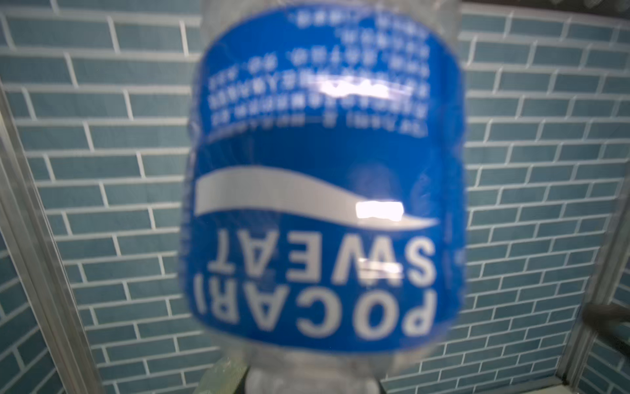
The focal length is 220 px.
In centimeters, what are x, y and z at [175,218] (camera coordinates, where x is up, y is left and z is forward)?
(-0.5, 22.8, 38.4)

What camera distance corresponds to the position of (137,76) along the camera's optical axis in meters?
0.324

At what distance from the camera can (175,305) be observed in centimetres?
42.5

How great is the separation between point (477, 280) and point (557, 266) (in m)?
0.236

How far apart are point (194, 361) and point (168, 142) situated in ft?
1.347

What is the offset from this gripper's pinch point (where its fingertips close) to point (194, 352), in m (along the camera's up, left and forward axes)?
(-0.214, 0.232, 0.364)

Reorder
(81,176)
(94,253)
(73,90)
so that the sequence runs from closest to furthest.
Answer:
1. (73,90)
2. (81,176)
3. (94,253)

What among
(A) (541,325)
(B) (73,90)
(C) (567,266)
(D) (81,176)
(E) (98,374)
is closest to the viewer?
(B) (73,90)

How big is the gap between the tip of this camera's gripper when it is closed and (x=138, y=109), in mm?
404

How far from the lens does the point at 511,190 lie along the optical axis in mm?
480

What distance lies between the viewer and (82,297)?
0.392 meters

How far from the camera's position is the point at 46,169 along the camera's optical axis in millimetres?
335

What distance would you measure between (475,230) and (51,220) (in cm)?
80.1

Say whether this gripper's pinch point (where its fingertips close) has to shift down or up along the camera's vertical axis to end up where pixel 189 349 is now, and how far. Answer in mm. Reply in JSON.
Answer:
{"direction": "down", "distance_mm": 206}

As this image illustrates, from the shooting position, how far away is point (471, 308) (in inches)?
21.69

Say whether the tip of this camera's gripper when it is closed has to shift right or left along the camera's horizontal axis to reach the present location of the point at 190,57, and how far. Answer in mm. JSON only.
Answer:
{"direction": "left", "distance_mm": 172}

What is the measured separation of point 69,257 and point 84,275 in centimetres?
3.7

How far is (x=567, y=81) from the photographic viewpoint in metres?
0.432

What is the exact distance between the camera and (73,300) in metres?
0.389

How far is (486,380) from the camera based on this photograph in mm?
633

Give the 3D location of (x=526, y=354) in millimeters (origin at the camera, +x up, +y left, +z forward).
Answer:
(-374, -637, 635)

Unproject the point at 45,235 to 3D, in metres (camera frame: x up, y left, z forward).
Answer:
(-0.029, 0.418, 0.351)

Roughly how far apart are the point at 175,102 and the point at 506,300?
2.734 ft

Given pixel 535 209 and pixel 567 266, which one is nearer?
pixel 535 209

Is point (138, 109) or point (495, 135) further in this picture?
point (495, 135)

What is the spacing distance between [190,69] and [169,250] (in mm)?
281

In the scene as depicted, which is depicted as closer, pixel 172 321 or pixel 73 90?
pixel 73 90
